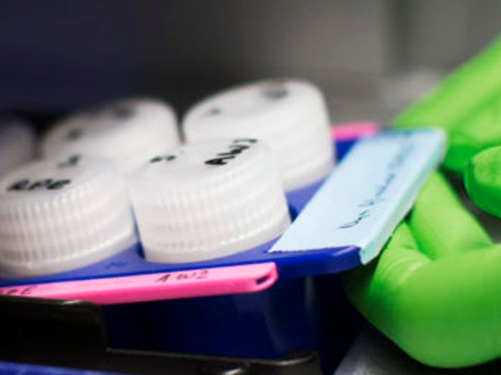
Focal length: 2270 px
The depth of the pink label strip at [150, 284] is 22.2 in.
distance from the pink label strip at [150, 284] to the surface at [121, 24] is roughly 9.1 in
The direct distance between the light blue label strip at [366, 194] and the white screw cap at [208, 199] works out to 1.8 in.
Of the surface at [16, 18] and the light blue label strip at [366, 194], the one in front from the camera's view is the light blue label strip at [366, 194].
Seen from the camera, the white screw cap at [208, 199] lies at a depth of 22.3 in.
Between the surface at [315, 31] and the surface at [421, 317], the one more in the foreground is the surface at [421, 317].
